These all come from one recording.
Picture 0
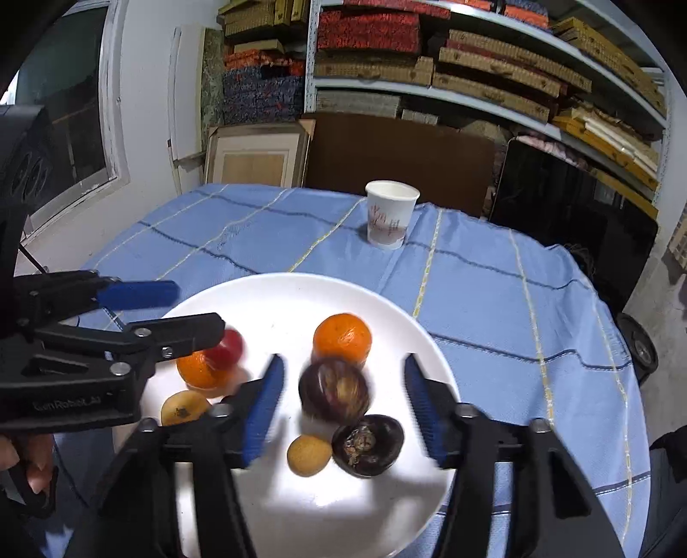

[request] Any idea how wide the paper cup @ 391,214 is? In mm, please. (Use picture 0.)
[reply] Approximately 62 mm.
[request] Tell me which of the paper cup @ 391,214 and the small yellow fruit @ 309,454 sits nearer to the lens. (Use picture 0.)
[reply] Closer: the small yellow fruit
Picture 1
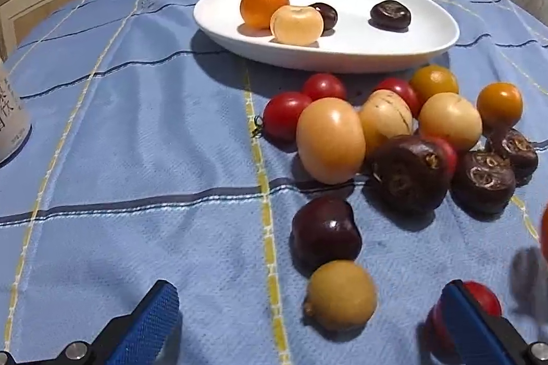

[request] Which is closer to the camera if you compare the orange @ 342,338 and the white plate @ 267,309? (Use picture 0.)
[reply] I'd say the orange.
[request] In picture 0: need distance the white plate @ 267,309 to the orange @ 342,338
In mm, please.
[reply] Estimated: 91 mm.
